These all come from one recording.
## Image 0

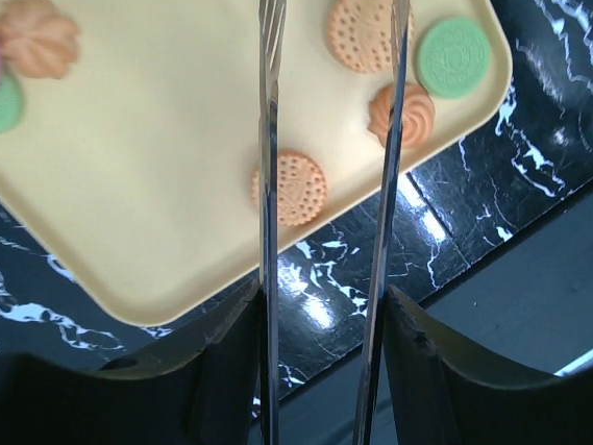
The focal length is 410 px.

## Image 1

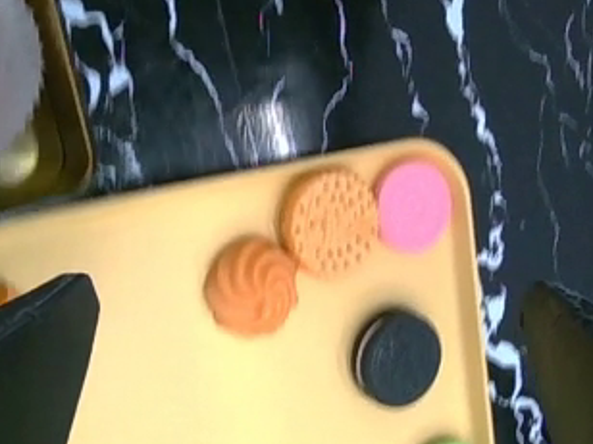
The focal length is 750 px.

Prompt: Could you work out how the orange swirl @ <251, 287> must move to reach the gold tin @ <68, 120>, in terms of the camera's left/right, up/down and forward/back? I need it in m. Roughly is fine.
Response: Left: 0.06 meters, then up: 0.06 meters, then back: 0.06 meters

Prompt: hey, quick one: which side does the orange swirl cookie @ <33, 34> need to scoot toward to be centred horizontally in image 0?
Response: Right

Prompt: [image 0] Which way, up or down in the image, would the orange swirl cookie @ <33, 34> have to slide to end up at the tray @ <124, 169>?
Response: Down

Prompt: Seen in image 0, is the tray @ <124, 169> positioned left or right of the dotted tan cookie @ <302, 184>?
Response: Left

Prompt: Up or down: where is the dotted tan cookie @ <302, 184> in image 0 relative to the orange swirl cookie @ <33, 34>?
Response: Down

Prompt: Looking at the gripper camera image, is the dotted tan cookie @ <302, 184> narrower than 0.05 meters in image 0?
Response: Yep

